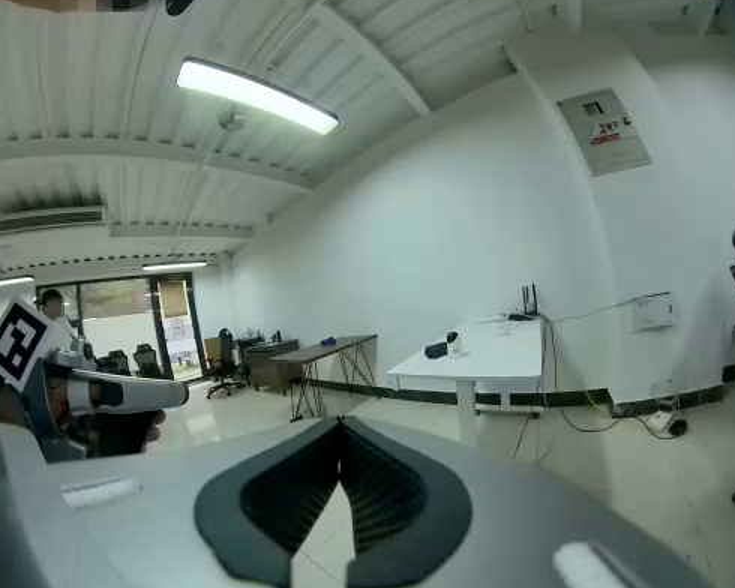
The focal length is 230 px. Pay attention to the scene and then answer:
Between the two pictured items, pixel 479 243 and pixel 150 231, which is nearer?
pixel 479 243

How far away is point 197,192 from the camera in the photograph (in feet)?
7.229

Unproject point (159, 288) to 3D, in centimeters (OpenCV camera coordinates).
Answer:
(-430.3, -17.2, 359.3)

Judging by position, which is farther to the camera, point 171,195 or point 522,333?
point 171,195

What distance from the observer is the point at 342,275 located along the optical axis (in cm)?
249.4

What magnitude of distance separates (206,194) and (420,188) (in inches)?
99.81

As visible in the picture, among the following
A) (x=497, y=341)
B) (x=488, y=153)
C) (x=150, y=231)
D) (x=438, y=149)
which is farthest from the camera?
(x=150, y=231)

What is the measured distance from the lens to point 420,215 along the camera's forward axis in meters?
1.906

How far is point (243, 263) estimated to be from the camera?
13.039 feet

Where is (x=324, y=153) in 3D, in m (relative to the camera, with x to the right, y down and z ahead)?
(-0.452, -1.570, 2.270)

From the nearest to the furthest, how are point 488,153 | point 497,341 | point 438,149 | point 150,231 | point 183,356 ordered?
point 497,341 → point 488,153 → point 438,149 → point 150,231 → point 183,356

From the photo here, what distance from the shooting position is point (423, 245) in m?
1.921

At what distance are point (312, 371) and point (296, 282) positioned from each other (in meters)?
1.253

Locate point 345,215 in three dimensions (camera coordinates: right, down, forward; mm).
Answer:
(-231, -866, 2397)

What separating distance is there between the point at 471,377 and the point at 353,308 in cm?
184.0

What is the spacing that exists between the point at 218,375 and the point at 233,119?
3.629m

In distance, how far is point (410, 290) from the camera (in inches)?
80.16

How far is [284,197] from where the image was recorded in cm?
298.5

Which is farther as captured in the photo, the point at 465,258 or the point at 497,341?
the point at 465,258

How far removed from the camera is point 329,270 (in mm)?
2609

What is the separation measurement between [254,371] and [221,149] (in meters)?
2.882

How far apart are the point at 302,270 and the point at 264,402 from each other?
5.947ft

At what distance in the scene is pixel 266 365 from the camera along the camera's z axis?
2829 mm
